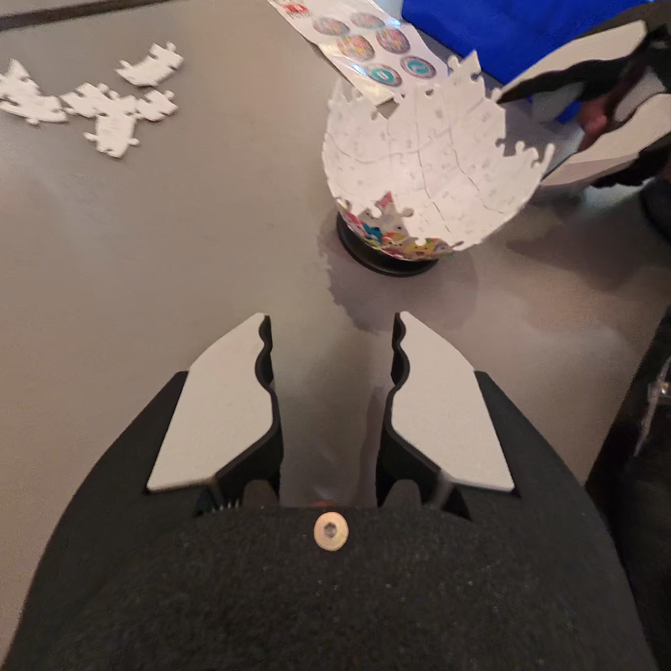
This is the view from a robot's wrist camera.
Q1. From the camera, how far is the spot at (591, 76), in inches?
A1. 8.6 inches.

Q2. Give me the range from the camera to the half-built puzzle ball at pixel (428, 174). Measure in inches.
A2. 9.0 inches.

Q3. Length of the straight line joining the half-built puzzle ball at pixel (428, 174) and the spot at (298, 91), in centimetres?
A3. 17.2 centimetres.

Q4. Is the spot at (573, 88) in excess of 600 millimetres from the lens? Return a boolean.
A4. False

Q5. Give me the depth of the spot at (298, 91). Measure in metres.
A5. 0.286 metres.

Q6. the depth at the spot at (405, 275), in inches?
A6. 8.6 inches.

